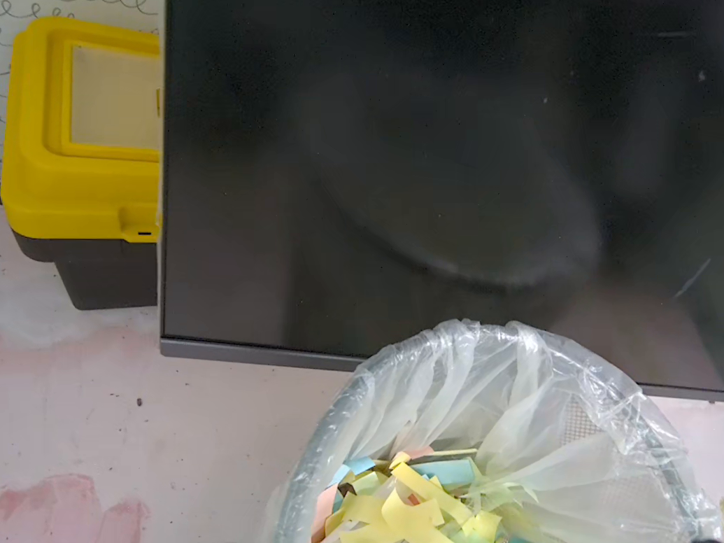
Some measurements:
The camera is separated from the yellow box at (82, 134) by 38.1 centimeters.
As the crow flies, the spot at (16, 471) to the yellow box at (82, 134) is 24.5 centimeters.
The spot at (131, 140) is at a depth of 38.9 centimeters.
Checking the spot at (366, 71) against the spot at (579, 223), the one with less depth is the spot at (366, 71).
The image puts the spot at (16, 471) at a depth of 42.1 centimeters.
